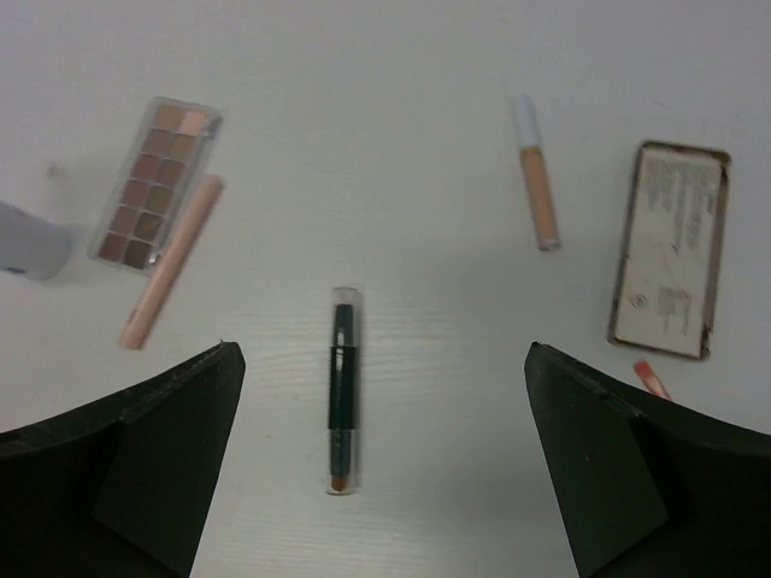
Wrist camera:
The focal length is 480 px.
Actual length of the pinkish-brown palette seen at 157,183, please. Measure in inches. I'd put the pinkish-brown palette seen at 157,183 at 5.0in.
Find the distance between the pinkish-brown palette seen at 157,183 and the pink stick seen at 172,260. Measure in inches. I get 2.4in.
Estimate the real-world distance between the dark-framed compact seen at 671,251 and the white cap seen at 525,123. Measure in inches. That's roughly 4.7in.
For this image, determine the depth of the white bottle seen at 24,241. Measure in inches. It's 12.1in away.
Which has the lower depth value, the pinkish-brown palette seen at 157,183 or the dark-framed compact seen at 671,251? The nearer one is the dark-framed compact.
